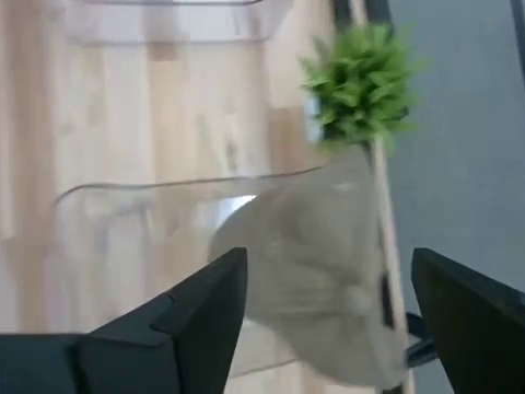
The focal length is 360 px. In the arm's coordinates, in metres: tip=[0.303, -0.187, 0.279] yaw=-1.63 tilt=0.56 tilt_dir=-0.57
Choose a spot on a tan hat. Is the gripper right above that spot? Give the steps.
Tan hat: at (328, 316)
Where the gripper would land: (227, 247)
Offset right in the picture ≈ 0.035 m
Offset up in the picture ≈ -0.037 m
Picture right, in the arm's axes = (cos(yaw), sin(yaw)) = (cos(-1.63), sin(-1.63)) = (-0.059, -0.998)
Picture up, in the arm's axes = (-sin(yaw), cos(yaw)) = (0.998, -0.059)
Move = offset right × picture right + offset up × picture up = 0.035 × (-0.059, -0.998) + (-0.037) × (0.998, -0.059) = (-0.039, -0.033) m
Goal = tip + move = (0.303, -0.187) + (-0.039, -0.033) = (0.264, -0.220) m
Distance to move = √((-0.039)² + (-0.033)²) = 0.051 m
Lined up (within 0.02 m)? 0.051 ≥ 0.02, so no
